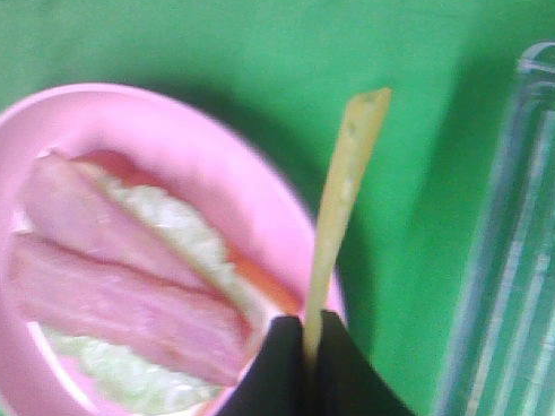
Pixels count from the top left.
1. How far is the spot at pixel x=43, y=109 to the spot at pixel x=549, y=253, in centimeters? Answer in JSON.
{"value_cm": 23.4}
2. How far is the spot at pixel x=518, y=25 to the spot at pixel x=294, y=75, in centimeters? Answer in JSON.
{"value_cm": 9.4}
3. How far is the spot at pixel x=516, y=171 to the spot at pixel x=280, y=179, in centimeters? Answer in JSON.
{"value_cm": 9.8}
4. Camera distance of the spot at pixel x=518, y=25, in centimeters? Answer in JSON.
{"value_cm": 22.3}
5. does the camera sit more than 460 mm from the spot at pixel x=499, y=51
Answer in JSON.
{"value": false}
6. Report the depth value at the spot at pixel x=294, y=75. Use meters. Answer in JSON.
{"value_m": 0.255}
